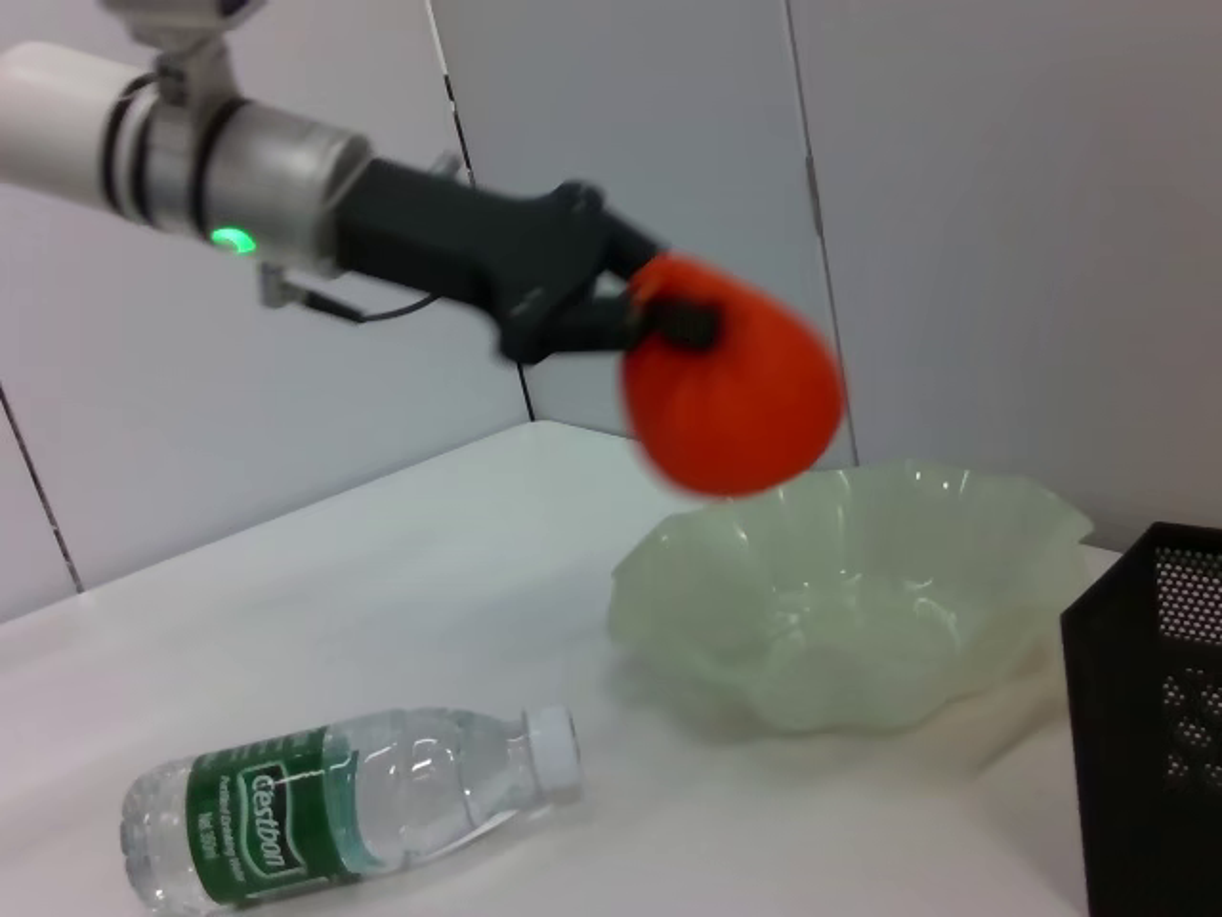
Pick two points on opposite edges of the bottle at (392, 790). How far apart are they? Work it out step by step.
Physical size ≈ 17.5 cm
Edge pixels: (125, 853), (576, 747)
Size in pixels = sqrt((576 - 125)^2 + (853 - 747)^2) = 463 px
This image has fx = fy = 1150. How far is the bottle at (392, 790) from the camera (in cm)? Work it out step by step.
Distance = focal length * physical size / size in pixels = 1150 * 17.5 / 463 = 43.5 cm
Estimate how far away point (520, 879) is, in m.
0.449
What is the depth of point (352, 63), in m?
0.923
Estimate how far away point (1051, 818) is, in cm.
42.0
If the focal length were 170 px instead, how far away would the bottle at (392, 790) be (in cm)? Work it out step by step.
Distance = focal length * physical size / size in pixels = 170 * 17.5 / 463 = 6.4 cm
